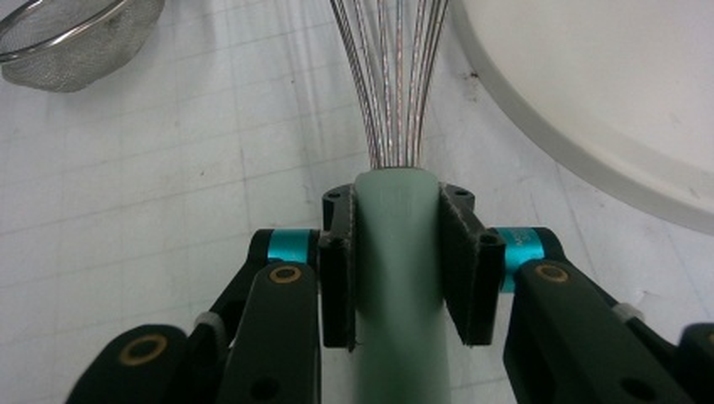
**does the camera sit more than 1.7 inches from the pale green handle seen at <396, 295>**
Yes

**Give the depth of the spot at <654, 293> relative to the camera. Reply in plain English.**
The camera is 4 inches from the spot at <654, 293>.

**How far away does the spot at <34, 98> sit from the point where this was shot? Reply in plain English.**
It's about 6 inches away.

